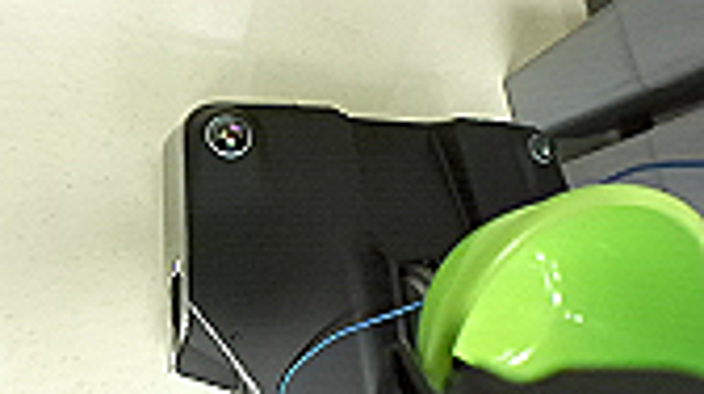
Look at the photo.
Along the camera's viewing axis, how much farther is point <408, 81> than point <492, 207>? 39.7cm.
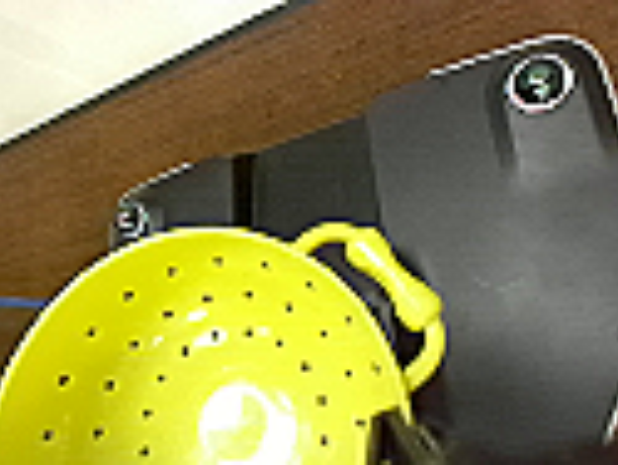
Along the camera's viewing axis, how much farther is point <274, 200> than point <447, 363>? 20.8cm.
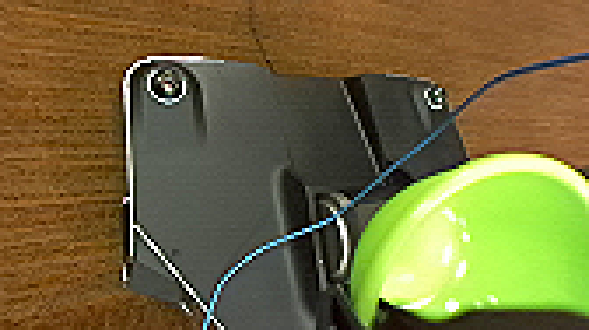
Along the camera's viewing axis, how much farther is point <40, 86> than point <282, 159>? 9.9cm.
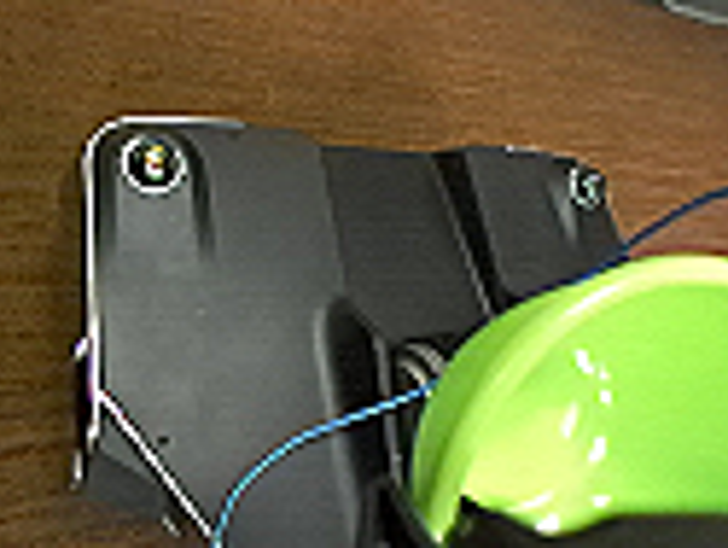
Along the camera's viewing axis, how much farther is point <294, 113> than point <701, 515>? 66.4cm.
